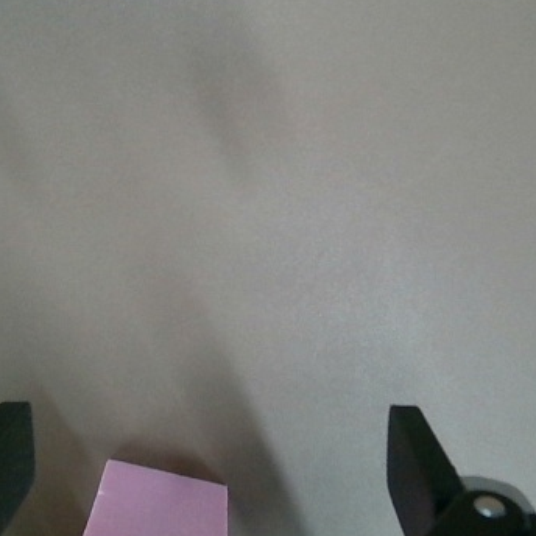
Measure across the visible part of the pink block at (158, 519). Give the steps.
Actual span ≈ 6.3 cm
Opposite edges: (89, 519), (226, 519)
Span in pixels = 226 − 89 = 137 px
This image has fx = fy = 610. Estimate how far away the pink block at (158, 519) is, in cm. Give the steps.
Distance = focal length × actual span / span in pixels = 610 × 6.3 / 137 = 28.1 cm
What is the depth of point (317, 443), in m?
0.301
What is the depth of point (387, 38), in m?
0.261
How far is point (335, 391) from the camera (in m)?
0.295
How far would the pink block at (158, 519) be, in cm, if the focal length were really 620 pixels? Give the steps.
Distance = focal length × actual span / span in pixels = 620 × 6.3 / 137 = 28.5 cm
